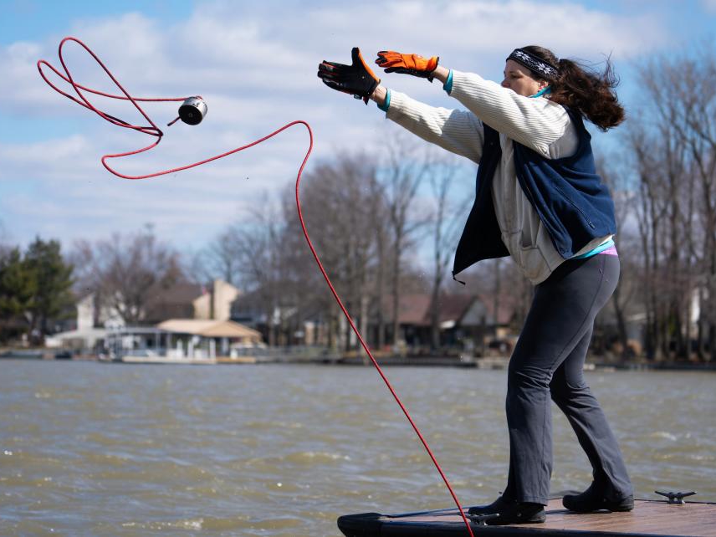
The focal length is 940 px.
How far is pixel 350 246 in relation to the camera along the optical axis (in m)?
57.4

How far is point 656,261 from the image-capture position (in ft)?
164

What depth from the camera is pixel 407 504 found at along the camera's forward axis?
5.54m

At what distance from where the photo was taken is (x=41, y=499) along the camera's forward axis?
5.51 metres

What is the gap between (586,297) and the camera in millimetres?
3349

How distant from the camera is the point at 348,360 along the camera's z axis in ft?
179

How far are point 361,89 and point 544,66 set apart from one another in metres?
0.68

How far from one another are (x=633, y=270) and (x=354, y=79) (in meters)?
52.6

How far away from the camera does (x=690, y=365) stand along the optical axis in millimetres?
42857

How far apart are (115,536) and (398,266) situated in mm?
55500

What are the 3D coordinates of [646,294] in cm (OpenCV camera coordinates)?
(1549, 137, 5036)

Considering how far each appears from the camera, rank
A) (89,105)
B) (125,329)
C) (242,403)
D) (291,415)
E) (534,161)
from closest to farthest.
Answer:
(534,161) < (89,105) < (291,415) < (242,403) < (125,329)

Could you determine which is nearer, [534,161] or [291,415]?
[534,161]

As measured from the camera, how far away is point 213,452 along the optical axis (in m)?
7.92

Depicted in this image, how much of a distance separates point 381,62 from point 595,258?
1.04 metres

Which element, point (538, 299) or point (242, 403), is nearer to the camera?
point (538, 299)

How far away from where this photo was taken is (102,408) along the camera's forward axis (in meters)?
13.3

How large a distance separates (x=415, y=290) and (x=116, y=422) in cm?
5497

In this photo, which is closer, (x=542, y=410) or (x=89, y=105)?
(x=542, y=410)

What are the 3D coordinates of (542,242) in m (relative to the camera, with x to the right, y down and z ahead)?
(0.65, -0.09, 3.29)

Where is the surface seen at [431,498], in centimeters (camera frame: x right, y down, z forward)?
(45, 141, 574)

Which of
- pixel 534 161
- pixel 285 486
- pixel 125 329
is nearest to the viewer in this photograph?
pixel 534 161

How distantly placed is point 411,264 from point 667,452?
53933 millimetres
